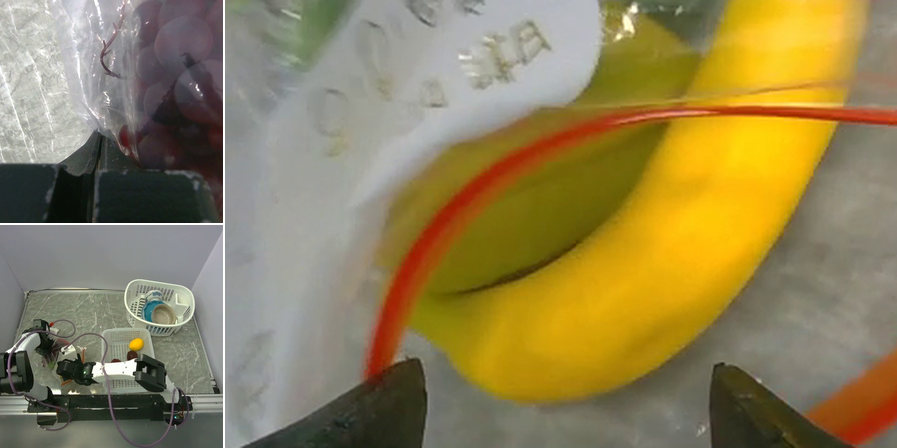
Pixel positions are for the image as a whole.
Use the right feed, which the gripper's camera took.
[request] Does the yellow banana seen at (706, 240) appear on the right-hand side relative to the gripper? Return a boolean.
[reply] true
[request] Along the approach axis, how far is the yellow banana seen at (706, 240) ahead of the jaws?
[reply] approx. 25 mm
